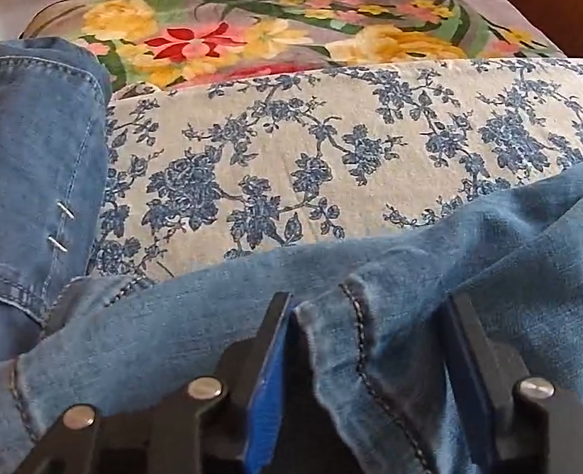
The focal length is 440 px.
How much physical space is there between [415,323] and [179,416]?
69 mm

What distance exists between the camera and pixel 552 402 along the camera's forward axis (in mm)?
65

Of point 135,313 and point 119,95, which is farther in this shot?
point 119,95

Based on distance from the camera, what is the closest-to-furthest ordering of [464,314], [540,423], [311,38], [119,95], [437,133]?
[540,423]
[464,314]
[437,133]
[119,95]
[311,38]

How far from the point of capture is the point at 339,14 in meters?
0.996

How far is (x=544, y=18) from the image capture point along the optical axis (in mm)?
1437

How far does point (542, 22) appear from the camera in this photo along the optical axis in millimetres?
1450

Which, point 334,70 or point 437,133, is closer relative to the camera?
point 437,133

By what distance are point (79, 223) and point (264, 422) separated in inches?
6.80

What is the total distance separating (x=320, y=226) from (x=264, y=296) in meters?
0.120

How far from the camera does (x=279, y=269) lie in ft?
0.424

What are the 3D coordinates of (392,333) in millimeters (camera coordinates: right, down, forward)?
(26, 26, 112)

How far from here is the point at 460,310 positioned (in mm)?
101

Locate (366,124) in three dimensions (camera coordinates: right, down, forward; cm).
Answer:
(5.1, -7.8, 29.3)

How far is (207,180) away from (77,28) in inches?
38.26

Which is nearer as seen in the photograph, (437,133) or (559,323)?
(559,323)

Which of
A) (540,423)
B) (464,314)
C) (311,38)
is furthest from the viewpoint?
(311,38)

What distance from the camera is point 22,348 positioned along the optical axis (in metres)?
0.151

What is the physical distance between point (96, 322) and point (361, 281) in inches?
2.94

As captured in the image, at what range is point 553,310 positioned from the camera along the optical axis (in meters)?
0.119

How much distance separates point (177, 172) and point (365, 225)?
4.77 inches

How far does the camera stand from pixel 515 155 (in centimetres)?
27.2

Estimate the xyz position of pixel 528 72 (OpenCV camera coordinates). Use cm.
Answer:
(21.5, -15.1, 33.8)
